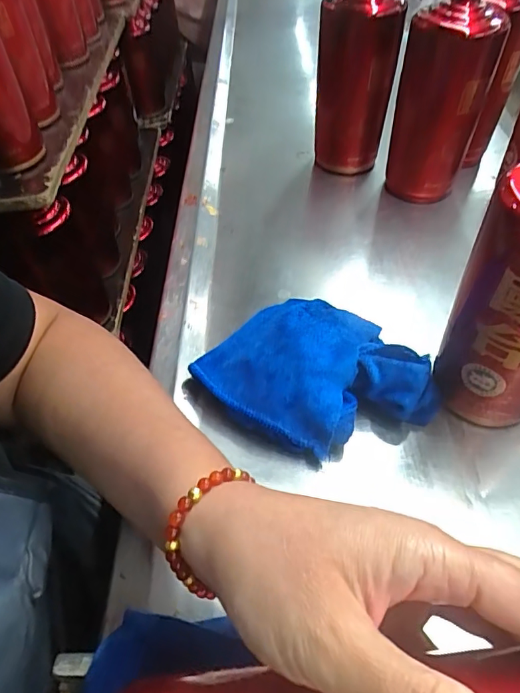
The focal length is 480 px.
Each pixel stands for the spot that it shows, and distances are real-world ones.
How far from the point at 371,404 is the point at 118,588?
0.203 meters

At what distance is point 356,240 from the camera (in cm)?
48.3

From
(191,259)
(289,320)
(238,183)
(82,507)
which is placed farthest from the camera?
(238,183)

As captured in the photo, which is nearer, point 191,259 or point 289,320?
point 289,320

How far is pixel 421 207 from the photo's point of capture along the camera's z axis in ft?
1.678

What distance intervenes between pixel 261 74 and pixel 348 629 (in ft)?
3.678

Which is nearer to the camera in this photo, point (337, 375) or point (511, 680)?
point (511, 680)

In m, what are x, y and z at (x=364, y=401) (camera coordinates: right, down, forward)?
(0.076, 0.040, 0.348)

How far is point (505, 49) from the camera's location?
452mm

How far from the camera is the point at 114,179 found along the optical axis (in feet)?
2.511

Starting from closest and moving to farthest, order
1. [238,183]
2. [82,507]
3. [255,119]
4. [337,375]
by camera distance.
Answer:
1. [337,375]
2. [82,507]
3. [255,119]
4. [238,183]

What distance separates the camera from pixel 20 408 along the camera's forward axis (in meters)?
0.314

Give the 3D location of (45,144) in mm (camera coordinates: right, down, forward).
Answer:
(-234, -220, 521)

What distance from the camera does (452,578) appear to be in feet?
0.523

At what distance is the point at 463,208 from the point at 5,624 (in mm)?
547

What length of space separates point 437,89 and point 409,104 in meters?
0.064

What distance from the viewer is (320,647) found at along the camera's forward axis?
0.146m

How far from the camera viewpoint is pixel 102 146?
2.359 ft

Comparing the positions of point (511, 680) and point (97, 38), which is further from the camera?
point (97, 38)

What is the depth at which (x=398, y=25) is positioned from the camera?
41.6cm

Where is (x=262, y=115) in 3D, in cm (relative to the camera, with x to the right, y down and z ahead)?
(0.7, -57.6, 118.9)

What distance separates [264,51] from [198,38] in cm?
33.6

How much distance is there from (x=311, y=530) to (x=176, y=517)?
0.185 ft
